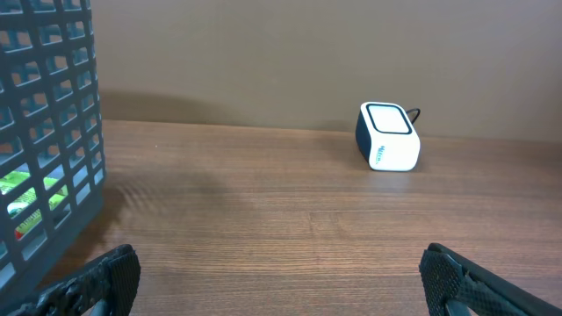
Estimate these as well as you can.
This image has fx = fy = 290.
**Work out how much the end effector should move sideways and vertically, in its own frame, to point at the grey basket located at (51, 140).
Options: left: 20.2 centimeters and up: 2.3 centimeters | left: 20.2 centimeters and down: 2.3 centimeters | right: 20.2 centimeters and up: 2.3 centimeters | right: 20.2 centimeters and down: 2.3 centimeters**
left: 20.2 centimeters and down: 2.3 centimeters

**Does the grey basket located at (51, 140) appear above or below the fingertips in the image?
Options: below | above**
above

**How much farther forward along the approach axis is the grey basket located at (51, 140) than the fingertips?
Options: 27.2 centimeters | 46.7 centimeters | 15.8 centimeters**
15.8 centimeters

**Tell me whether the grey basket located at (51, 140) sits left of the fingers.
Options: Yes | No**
Yes

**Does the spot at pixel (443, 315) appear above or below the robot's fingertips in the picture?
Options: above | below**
below

